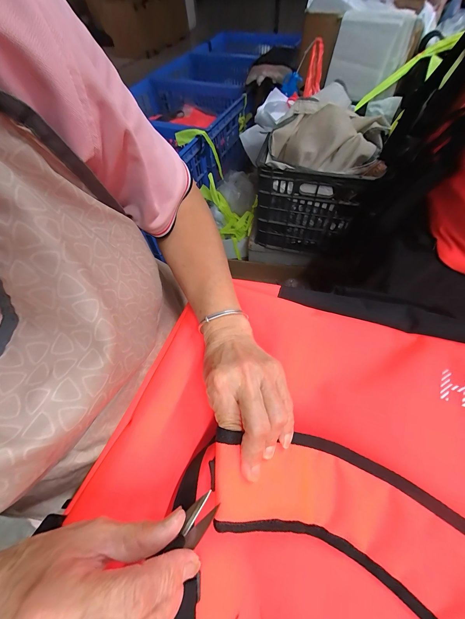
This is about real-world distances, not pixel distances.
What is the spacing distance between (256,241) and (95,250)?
0.73 m

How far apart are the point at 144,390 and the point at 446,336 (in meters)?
0.34

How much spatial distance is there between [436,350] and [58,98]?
0.38 m

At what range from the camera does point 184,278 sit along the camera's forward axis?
0.28 m

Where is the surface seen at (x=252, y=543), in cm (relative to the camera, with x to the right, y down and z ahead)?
(1.8, 21.3, 21.3)

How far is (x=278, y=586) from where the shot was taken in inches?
7.85

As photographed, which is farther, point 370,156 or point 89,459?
point 370,156

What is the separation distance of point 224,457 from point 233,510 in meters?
0.04

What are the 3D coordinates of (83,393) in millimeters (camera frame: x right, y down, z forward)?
(-88, 50, 138)

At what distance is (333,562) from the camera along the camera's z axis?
199mm

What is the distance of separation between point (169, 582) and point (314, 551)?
0.14 metres

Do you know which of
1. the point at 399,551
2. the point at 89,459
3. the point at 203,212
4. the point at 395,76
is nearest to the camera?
the point at 399,551

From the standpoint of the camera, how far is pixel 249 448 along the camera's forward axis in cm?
18.3

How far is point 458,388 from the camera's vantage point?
0.774ft

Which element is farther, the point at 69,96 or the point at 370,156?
the point at 370,156

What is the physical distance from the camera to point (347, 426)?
244mm

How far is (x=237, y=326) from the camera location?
0.847 ft

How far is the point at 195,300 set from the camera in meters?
0.28

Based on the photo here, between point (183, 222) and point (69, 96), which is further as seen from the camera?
point (183, 222)

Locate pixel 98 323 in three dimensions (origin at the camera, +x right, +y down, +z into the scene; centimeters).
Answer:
(-8.2, 0.9, 14.3)

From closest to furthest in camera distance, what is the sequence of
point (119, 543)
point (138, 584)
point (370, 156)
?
point (138, 584) < point (119, 543) < point (370, 156)

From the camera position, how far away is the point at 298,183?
2.011ft

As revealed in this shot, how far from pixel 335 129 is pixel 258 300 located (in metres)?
0.56
